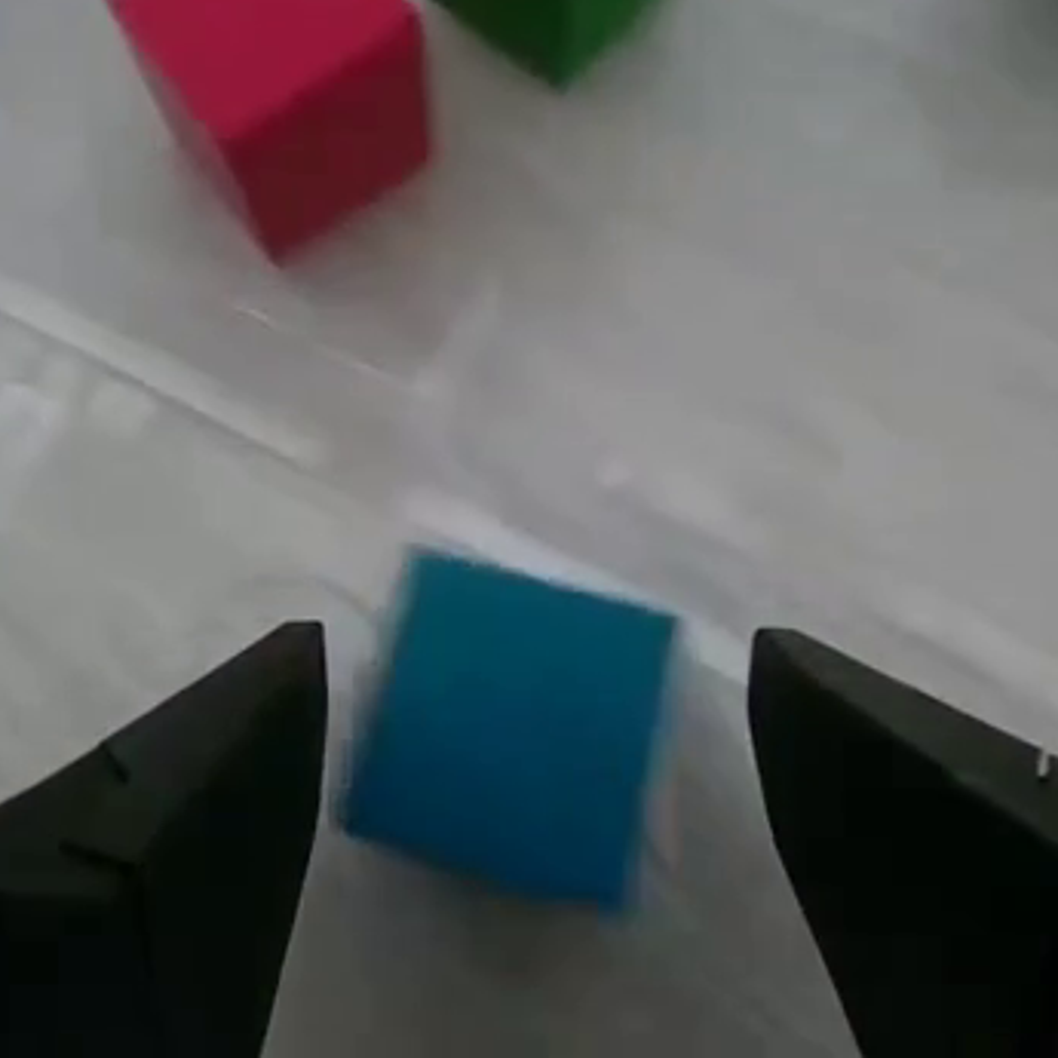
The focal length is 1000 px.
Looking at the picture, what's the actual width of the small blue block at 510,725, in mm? I'd say 30 millimetres.
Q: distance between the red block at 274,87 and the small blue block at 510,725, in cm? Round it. It comes to 8 centimetres.
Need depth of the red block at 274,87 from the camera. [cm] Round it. The camera is 13 centimetres from the red block at 274,87.
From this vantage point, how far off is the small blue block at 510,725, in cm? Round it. 10 centimetres or so.
